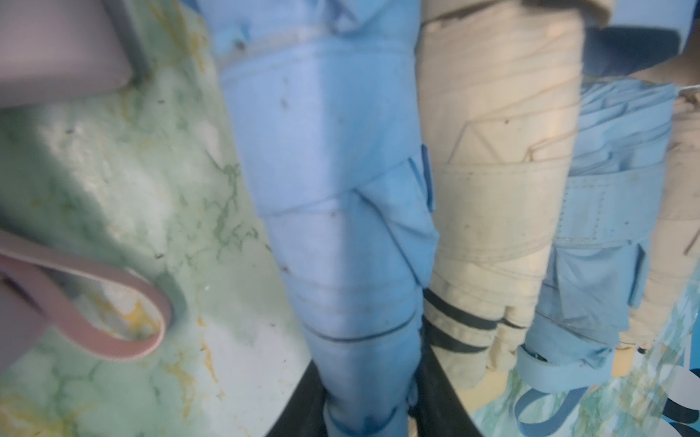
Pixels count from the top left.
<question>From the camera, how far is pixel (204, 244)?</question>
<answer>roughly 8.6 cm</answer>
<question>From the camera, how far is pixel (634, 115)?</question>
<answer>roughly 9.7 cm</answer>
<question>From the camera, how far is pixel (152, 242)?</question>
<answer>roughly 8.0 cm</answer>
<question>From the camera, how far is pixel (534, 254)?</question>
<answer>roughly 8.9 cm</answer>
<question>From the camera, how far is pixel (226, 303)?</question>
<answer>roughly 9.3 cm</answer>
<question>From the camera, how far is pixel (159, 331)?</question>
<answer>roughly 8.3 cm</answer>
